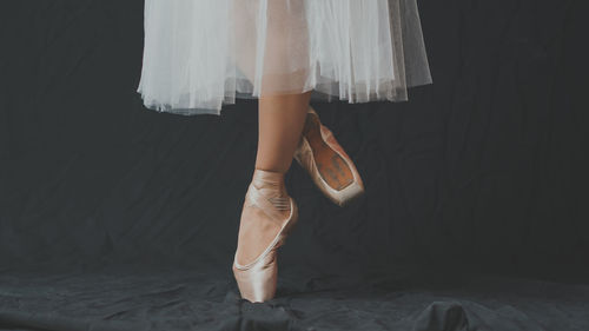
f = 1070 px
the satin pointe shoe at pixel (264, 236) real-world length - 0.3 metres
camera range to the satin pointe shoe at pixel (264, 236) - 2.2 metres
